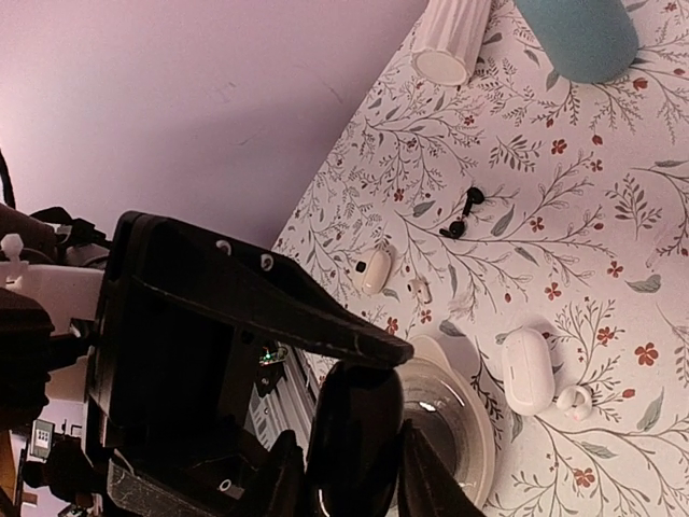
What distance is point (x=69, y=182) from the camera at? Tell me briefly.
20.8 inches.
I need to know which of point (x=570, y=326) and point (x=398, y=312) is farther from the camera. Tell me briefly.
Point (x=398, y=312) is more distant.
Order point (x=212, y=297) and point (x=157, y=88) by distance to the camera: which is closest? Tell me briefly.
Point (x=212, y=297) is closest.
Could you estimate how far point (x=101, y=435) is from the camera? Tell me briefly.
The camera is 3.9 inches from point (x=101, y=435).
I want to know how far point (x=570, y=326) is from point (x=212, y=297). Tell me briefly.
That's roughly 10.1 inches.
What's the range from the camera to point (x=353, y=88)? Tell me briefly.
It's 25.9 inches away.
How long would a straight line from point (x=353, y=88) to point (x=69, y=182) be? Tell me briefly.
About 22.3 inches.
